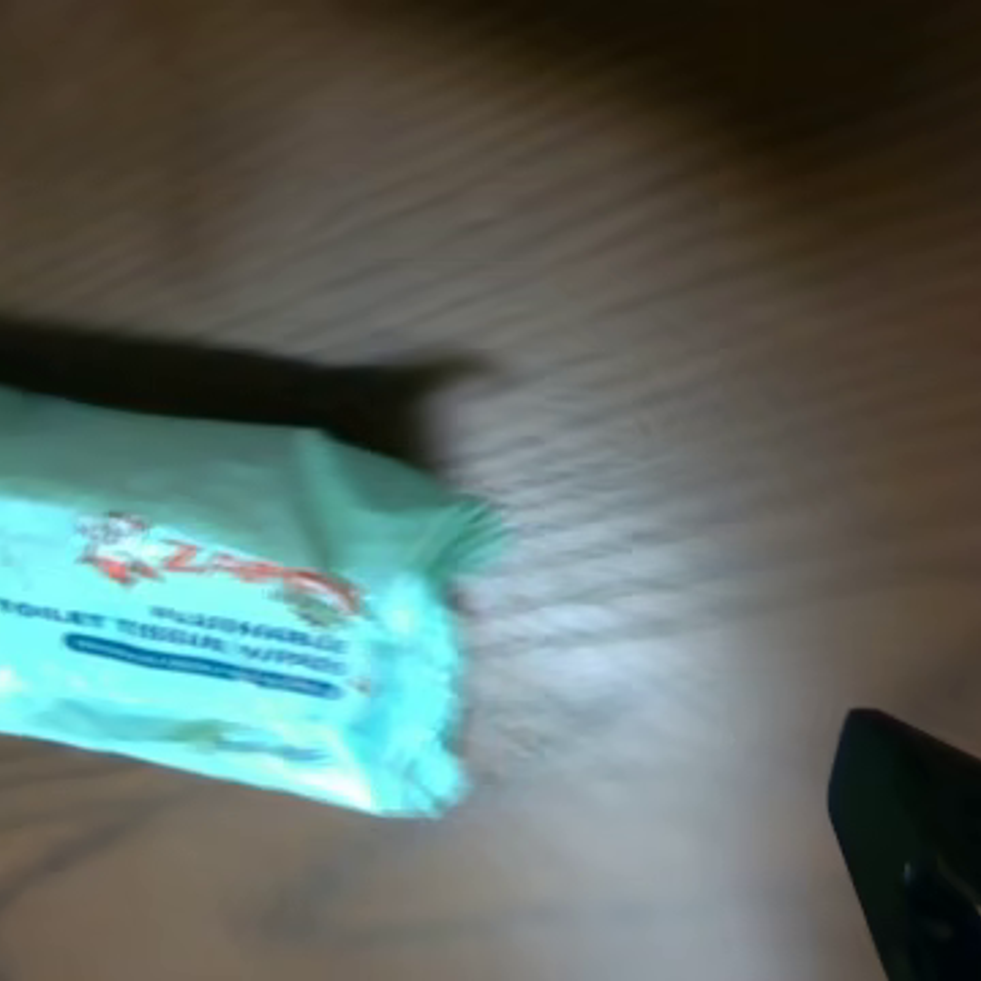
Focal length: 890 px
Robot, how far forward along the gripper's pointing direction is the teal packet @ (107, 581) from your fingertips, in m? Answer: 0.055 m more.
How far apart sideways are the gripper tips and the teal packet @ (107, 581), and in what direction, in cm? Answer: Estimate: 4.3 cm to the left.
